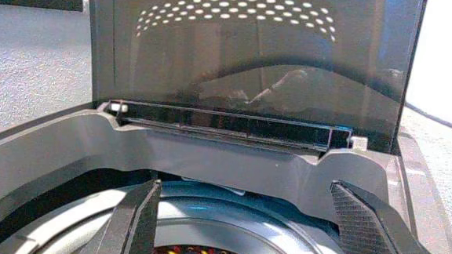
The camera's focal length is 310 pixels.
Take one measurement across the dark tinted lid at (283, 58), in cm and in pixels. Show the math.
Physical size ≈ 40.0 cm
Edge pixels: (93, 58), (411, 58)
Size in pixels = 411 - 93 = 318 px
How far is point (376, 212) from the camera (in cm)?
8.7
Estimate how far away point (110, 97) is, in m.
0.47
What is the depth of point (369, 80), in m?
0.32
